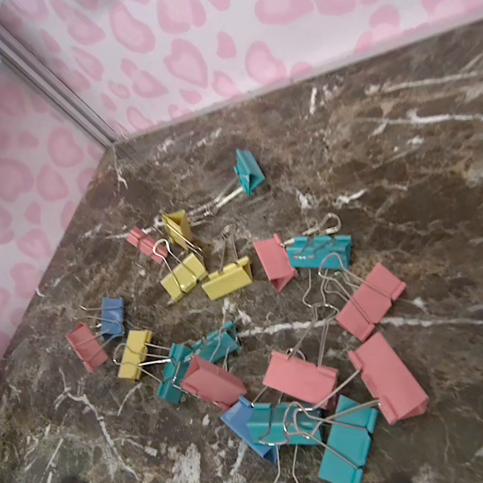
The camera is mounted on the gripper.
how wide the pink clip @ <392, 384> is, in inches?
1.1 inches.

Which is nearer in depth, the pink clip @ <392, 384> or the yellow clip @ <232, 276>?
The pink clip.

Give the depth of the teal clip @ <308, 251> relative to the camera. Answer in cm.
31.7 centimeters.

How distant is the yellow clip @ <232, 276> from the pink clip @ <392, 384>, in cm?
18.0 centimeters.

